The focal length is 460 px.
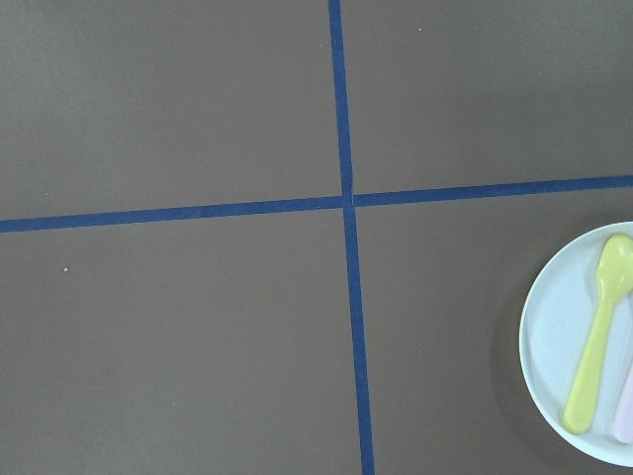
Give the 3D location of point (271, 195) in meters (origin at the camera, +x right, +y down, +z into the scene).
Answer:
(-0.037, -0.036, 0.378)

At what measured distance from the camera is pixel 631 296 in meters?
0.370

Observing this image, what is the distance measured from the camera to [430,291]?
375 millimetres

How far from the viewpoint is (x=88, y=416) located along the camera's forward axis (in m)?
0.373

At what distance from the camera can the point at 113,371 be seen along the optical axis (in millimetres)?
374

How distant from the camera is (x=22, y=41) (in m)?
0.385

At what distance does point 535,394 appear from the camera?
0.357 m

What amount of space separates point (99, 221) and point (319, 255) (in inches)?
7.25

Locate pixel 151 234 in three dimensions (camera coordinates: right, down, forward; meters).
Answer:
(-0.135, -0.005, 0.378)

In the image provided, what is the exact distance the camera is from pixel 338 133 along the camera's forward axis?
38.0 centimetres

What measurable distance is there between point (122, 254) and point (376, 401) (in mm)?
239

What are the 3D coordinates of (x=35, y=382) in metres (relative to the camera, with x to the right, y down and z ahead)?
(-0.230, 0.117, 0.374)

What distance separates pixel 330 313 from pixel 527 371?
16.0cm

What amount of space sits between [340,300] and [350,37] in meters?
0.219

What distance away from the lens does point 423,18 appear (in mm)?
383

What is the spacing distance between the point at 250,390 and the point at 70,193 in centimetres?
22.0

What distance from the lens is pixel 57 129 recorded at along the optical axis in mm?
382

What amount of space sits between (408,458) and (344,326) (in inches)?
4.65
